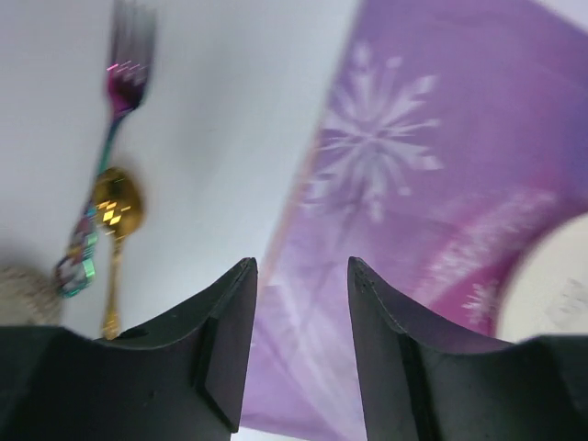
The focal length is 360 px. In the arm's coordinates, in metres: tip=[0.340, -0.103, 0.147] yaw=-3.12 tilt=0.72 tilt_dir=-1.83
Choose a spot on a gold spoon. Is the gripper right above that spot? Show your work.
Gold spoon: pixel (117, 197)
Spot straight below the gripper: (263, 215)
Gap right in the image ≈ -0.099 m
Gap up in the image ≈ 0.019 m
Image right, in the arm's axes = (cos(yaw), sin(yaw)) = (cos(-3.12), sin(-3.12)) = (-1.000, -0.022)
Image up, in the arm's axes = (-sin(yaw), cos(yaw)) = (0.022, -1.000)
Move = gap right · image right + gap up · image up = -0.099 · (-1.000, -0.022) + 0.019 · (0.022, -1.000) = (0.099, -0.017) m
Goal = tip + move = (0.340, -0.103) + (0.099, -0.017) = (0.439, -0.120) m
Distance to move = √(0.099² + (-0.017)²) = 0.100 m
Lined up (within 0.02 m)? 0.100 ≥ 0.02, so no
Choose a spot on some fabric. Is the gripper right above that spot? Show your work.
Fabric: pixel (450, 153)
Spot straight below the gripper: (263, 215)
Gap right in the image ≈ 0.156 m
Gap up in the image ≈ 0.045 m
Image right, in the arm's axes = (cos(yaw), sin(yaw)) = (cos(-3.12), sin(-3.12)) = (-1.000, -0.022)
Image up, in the arm's axes = (-sin(yaw), cos(yaw)) = (0.022, -1.000)
Move = gap right · image right + gap up · image up = 0.156 · (-1.000, -0.022) + 0.045 · (0.022, -1.000) = (-0.155, -0.048) m
Goal = tip + move = (0.340, -0.103) + (-0.155, -0.048) = (0.185, -0.151) m
Distance to move = √((-0.155)² + (-0.048)²) = 0.162 m
Lined up (within 0.02 m)? 0.162 ≥ 0.02, so no
